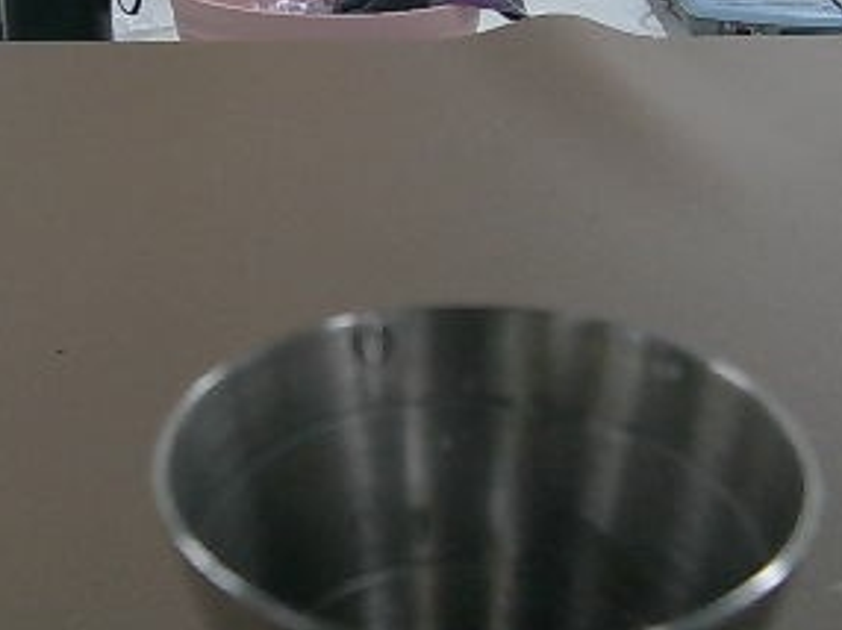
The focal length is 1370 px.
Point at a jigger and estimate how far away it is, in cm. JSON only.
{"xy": [493, 543], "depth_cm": 14.1}
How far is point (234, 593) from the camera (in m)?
0.111
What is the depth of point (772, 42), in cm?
68.7
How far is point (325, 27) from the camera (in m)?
0.749
